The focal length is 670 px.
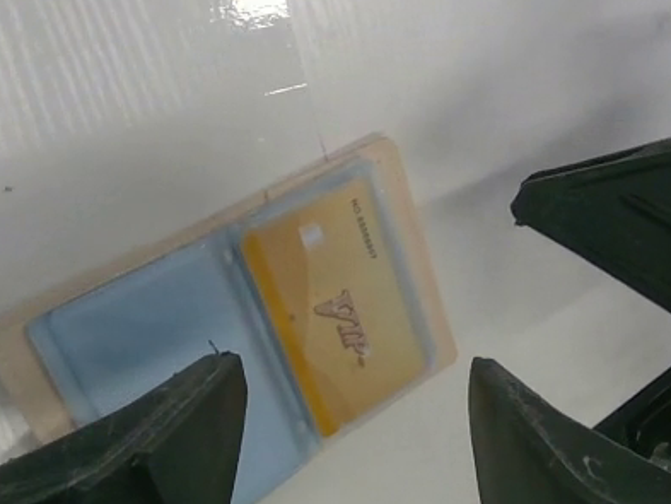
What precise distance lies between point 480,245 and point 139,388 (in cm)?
16.1

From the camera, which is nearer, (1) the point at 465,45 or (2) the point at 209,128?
(2) the point at 209,128

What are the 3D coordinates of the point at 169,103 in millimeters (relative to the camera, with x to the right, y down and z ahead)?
(-53, -48, 222)

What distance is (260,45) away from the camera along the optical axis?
0.237 m

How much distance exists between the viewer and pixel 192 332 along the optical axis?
225 mm

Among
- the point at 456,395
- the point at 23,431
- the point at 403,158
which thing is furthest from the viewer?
the point at 456,395

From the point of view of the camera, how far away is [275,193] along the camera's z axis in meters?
0.243

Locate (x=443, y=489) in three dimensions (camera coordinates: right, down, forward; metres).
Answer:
(0.050, 0.111, 0.304)

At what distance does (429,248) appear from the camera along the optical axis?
0.939 ft

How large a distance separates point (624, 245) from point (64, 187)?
17.7 cm

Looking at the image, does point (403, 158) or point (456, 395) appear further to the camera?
point (456, 395)

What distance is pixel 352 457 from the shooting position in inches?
10.78

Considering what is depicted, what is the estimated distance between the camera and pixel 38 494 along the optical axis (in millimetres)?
71

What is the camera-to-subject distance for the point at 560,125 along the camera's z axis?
32.4 cm

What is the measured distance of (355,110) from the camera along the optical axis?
0.260 metres

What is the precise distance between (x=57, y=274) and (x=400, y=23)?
159 millimetres

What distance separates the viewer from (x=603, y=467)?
0.081m

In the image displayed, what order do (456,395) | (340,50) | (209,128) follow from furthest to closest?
1. (456,395)
2. (340,50)
3. (209,128)

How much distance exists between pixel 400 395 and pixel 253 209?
10.1cm

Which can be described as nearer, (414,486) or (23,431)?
(23,431)

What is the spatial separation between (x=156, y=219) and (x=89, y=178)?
2.4 cm

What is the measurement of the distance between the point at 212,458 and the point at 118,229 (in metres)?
0.114

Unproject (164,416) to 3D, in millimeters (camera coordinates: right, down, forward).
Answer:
(-26, 25, 102)
